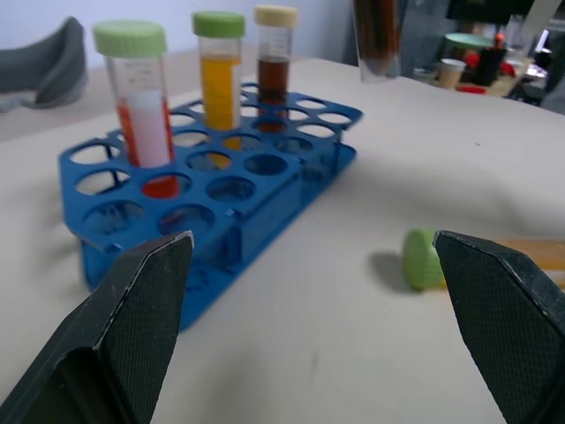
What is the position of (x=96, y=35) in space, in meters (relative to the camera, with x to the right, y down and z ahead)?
(-0.095, -0.091, 0.179)

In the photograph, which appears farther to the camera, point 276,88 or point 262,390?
point 276,88

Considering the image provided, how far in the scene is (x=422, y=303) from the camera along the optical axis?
19.6 centimetres

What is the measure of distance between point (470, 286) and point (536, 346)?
2.3 cm

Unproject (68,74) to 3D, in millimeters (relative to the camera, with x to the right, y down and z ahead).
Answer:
(-249, -163, 408)

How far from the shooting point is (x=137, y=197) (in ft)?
0.64

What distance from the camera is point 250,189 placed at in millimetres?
212

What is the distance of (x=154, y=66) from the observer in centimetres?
19.3

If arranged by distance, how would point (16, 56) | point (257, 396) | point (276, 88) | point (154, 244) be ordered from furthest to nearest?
point (16, 56), point (276, 88), point (257, 396), point (154, 244)

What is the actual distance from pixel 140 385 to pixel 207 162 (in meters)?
0.18

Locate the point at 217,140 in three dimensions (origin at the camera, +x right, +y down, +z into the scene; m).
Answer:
(-0.046, -0.052, 0.255)

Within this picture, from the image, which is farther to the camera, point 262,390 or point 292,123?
point 292,123

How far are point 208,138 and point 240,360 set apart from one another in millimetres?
162

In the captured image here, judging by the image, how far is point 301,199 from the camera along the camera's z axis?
26.9cm

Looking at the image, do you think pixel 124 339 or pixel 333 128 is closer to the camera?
pixel 124 339

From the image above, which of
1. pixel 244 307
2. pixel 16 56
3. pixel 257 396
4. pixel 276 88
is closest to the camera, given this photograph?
pixel 257 396

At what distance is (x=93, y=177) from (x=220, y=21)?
5.49 inches

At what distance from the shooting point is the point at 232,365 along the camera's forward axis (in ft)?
0.53

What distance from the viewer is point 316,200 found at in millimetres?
280

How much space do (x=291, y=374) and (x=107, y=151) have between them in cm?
19.4

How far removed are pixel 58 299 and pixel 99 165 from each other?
86 mm

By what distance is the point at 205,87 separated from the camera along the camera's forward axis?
256 millimetres

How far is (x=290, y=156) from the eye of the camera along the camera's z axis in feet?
0.77
